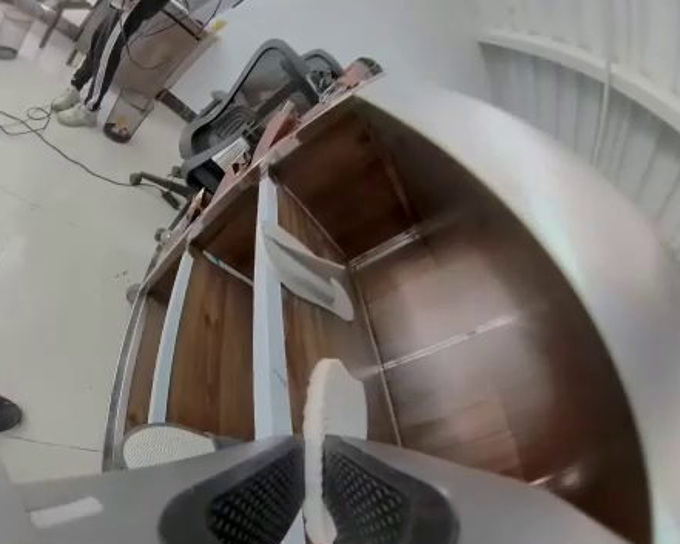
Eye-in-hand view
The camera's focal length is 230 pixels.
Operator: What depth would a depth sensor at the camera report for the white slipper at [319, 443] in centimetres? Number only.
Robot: 9.1
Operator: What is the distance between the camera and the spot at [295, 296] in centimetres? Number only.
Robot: 32.8
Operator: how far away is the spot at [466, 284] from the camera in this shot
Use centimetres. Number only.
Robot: 55.9
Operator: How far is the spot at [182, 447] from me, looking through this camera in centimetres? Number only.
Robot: 26.6
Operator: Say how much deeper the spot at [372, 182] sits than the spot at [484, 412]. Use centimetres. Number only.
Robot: 19.8
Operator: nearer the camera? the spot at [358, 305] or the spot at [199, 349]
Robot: spot at [199, 349]
